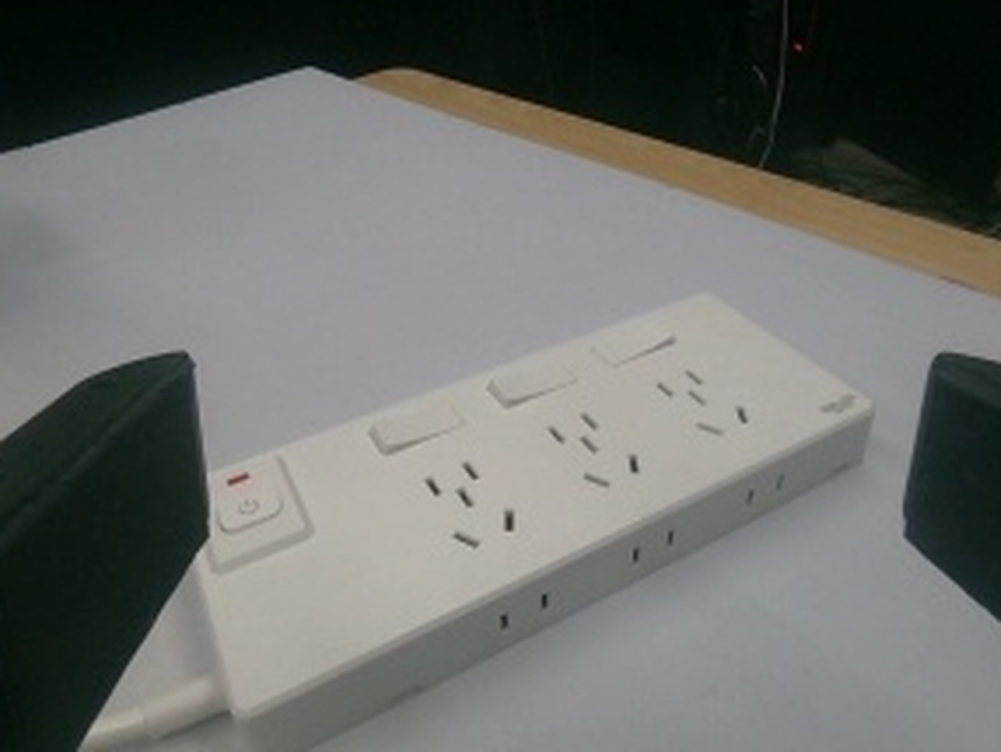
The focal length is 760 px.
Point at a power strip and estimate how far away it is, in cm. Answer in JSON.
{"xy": [425, 533], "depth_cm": 21.8}
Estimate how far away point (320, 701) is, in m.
0.186
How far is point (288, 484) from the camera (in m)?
0.232
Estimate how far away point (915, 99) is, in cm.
180.3
